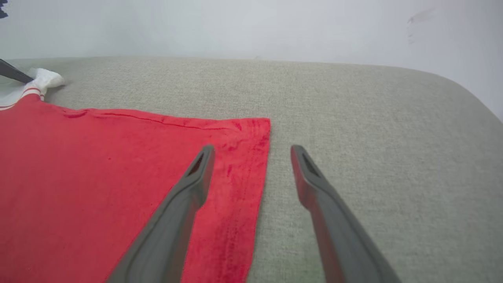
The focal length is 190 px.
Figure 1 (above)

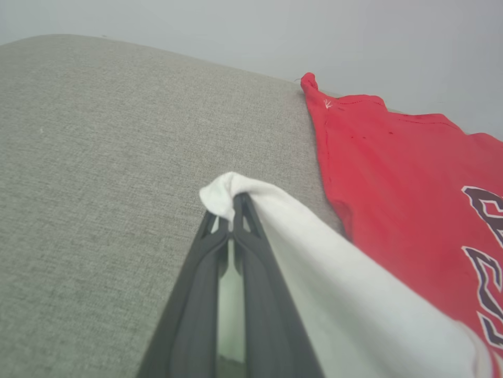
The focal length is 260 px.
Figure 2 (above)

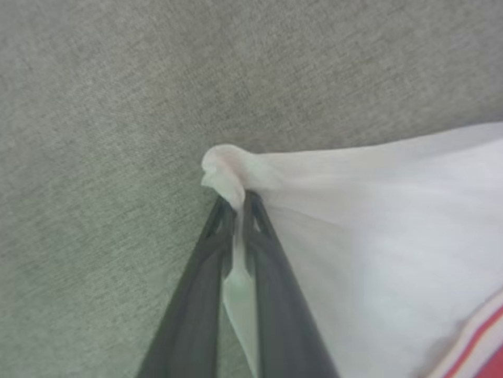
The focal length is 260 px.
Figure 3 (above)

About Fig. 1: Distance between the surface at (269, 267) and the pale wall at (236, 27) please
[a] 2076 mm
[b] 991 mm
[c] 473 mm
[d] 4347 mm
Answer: [c] 473 mm
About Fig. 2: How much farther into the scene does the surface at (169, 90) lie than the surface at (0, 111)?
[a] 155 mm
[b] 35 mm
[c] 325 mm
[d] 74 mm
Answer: [d] 74 mm
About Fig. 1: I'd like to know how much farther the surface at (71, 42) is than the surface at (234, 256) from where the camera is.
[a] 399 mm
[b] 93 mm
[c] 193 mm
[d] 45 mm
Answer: [a] 399 mm
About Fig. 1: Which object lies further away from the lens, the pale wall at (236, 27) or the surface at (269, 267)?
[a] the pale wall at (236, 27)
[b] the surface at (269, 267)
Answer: [a] the pale wall at (236, 27)
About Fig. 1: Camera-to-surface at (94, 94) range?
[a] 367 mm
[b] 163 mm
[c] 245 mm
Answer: [c] 245 mm
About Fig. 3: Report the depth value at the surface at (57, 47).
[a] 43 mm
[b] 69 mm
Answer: [b] 69 mm
